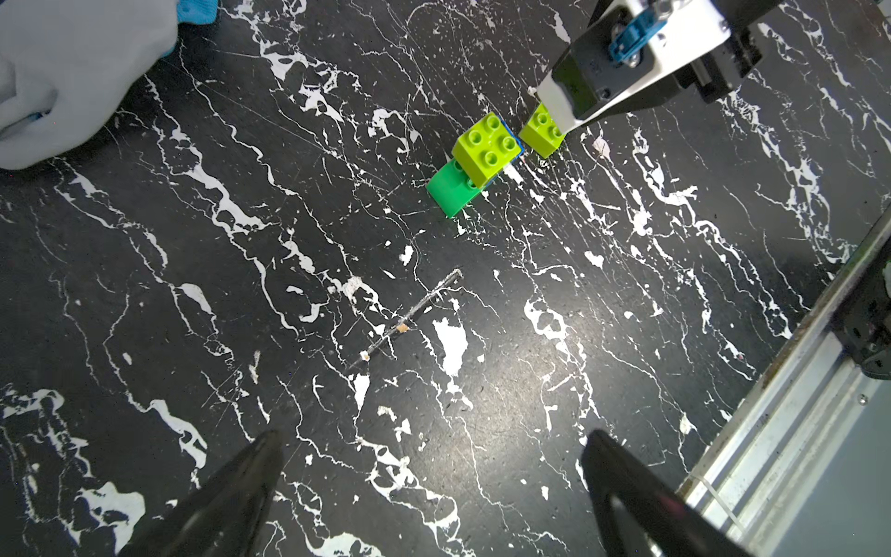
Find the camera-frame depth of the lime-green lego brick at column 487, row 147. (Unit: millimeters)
200 mm.

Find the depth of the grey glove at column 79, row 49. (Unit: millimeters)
192 mm.

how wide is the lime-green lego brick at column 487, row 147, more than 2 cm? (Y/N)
Y.

